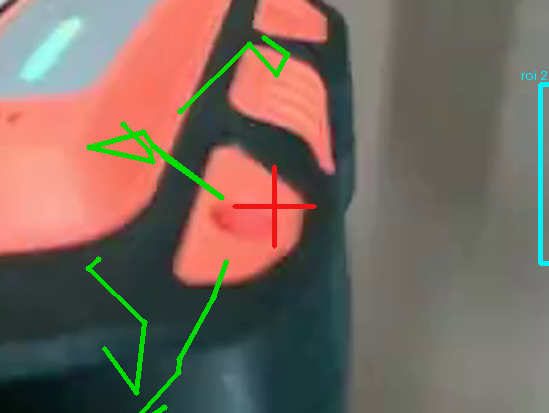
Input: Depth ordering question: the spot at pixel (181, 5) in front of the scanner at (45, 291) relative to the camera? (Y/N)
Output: N
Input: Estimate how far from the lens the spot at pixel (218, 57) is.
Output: Around 0.095 metres.
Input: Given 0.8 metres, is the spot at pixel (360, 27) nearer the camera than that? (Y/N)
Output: Y
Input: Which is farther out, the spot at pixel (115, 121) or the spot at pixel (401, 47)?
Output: The spot at pixel (401, 47) is the farther one.
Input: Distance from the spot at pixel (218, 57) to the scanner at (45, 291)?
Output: Just about 0.045 metres.
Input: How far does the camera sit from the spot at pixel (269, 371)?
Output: It's roughly 0.061 metres from the lens.
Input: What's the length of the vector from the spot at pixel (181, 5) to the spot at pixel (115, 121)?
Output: Roughly 0.034 metres.
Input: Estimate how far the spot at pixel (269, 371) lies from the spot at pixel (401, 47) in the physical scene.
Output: About 0.313 metres apart.
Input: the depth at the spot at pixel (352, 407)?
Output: Around 0.445 metres.
